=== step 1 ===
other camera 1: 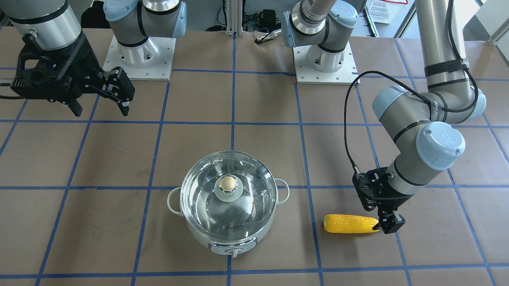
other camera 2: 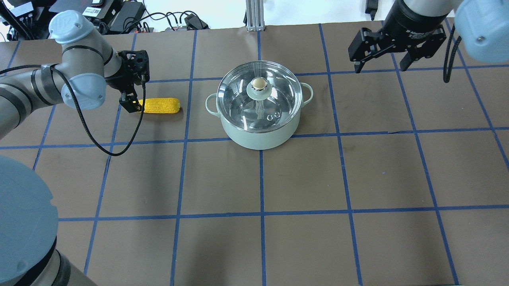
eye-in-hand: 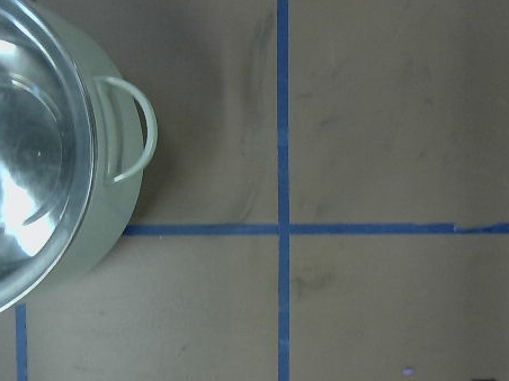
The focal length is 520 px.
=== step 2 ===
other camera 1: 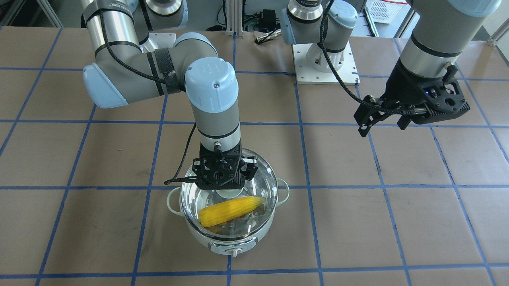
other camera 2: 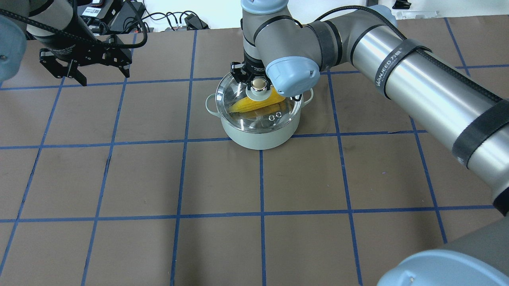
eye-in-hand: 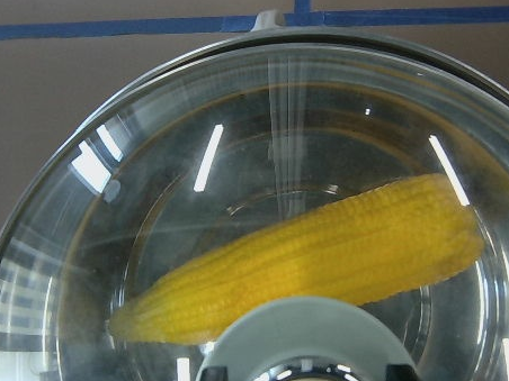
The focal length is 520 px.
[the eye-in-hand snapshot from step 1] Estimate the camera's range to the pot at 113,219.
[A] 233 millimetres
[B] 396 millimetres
[B] 396 millimetres
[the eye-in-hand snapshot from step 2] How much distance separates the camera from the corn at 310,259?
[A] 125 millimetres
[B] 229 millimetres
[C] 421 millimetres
[B] 229 millimetres
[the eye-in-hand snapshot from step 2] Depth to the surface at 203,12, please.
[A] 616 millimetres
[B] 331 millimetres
[B] 331 millimetres
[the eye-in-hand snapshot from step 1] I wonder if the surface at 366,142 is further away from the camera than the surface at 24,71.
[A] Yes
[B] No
[A] Yes
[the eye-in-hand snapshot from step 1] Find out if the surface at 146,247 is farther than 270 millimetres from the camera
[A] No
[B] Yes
[B] Yes
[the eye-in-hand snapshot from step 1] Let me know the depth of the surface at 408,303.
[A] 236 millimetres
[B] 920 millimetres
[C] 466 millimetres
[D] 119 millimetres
[C] 466 millimetres
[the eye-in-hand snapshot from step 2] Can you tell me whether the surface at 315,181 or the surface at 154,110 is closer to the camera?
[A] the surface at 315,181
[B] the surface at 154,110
[B] the surface at 154,110
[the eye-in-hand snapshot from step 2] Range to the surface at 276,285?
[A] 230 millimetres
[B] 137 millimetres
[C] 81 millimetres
[A] 230 millimetres
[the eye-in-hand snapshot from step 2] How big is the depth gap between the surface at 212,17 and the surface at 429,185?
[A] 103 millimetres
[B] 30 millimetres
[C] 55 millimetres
[A] 103 millimetres
